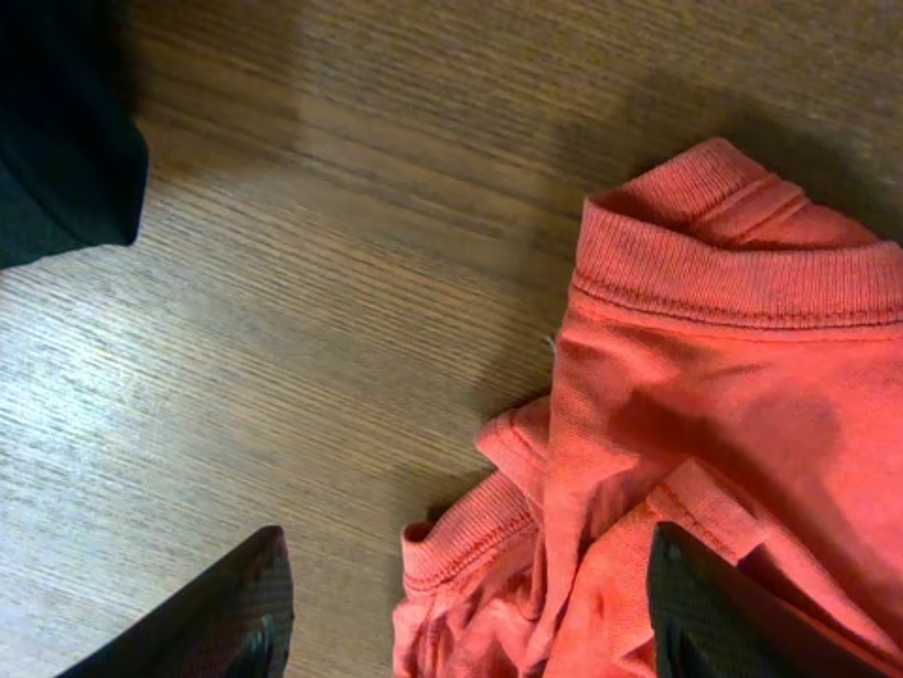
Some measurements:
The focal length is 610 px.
Along the gripper's pointing direction, the black garment @ (6, 140) lies ahead of the fingertips by 53 millimetres.
In the photo, the black garment @ (6, 140) is found to the left of the gripper.
